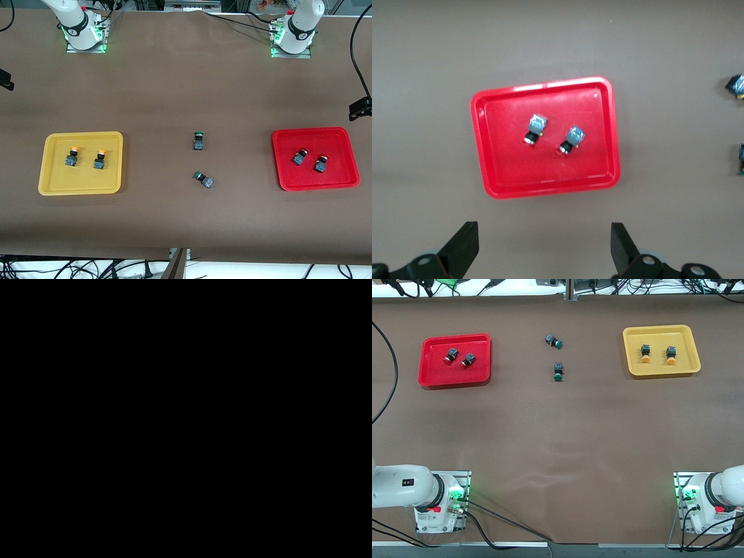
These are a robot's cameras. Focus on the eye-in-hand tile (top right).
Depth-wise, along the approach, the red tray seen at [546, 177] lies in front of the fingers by 39.8 cm.
